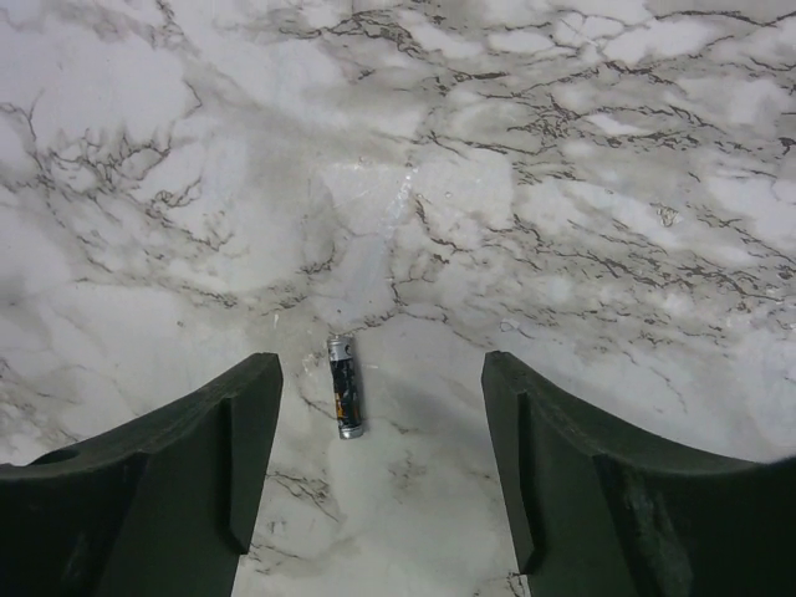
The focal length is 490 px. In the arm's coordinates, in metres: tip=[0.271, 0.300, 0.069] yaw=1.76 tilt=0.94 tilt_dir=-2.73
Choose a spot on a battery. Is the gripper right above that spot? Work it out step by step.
Battery: at (341, 345)
Spot straight below the gripper: (424, 353)
Offset right in the picture ≈ -0.035 m
Offset up in the picture ≈ 0.004 m
Picture right, in the arm's axes = (cos(yaw), sin(yaw)) = (cos(1.76), sin(1.76)) = (-0.188, 0.982)
Picture up, in the arm's axes = (-sin(yaw), cos(yaw)) = (-0.982, -0.188)
Move = offset right × picture right + offset up × picture up = -0.035 × (-0.188, 0.982) + 0.004 × (-0.982, -0.188) = (0.003, -0.035) m
Goal = tip + move = (0.271, 0.300) + (0.003, -0.035) = (0.274, 0.265) m
Distance to move = √(0.003² + (-0.035)²) = 0.035 m
Lined up (within 0.02 m)? 0.035 ≥ 0.02, so no
